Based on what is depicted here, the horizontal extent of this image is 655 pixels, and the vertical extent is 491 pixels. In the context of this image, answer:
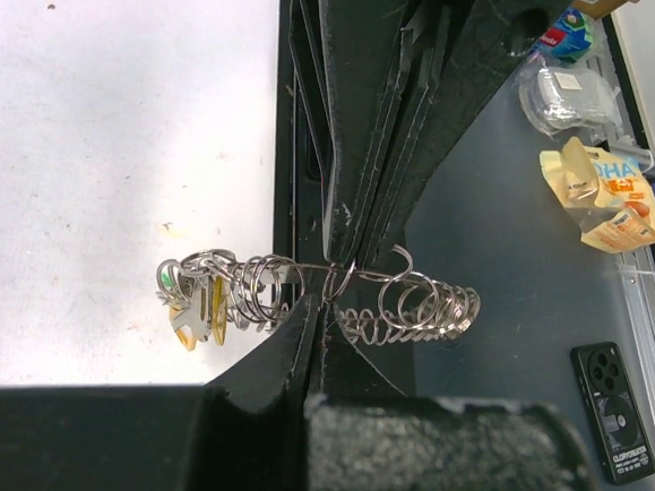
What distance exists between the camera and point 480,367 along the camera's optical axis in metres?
0.518

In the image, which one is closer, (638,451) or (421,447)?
(421,447)

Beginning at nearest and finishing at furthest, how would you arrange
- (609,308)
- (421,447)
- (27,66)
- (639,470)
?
(421,447), (27,66), (639,470), (609,308)

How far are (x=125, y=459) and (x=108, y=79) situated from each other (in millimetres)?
517

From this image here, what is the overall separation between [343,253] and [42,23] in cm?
49.3

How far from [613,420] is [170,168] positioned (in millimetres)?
608

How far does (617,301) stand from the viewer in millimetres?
641

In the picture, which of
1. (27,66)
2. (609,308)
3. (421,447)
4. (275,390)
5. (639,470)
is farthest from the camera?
(609,308)

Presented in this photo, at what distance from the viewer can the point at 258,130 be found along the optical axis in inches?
20.12

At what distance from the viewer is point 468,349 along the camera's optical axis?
0.520 metres

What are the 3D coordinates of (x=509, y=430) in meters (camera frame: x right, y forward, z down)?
(0.013, 0.031, 0.013)

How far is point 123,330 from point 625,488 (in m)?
0.589

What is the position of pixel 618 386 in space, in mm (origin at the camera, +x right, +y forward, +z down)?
(379, 565, 183)

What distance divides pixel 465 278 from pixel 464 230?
0.217ft

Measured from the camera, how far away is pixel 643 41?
87.80 inches

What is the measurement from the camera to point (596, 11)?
2.727ft

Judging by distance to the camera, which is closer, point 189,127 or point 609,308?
point 189,127

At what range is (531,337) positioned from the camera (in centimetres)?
56.0

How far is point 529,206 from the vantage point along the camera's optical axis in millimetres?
633

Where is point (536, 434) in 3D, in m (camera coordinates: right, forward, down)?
(0.015, 0.031, 0.014)

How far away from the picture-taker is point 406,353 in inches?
19.08

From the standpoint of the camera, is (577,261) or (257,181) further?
(577,261)

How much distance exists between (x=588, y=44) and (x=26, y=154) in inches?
30.42
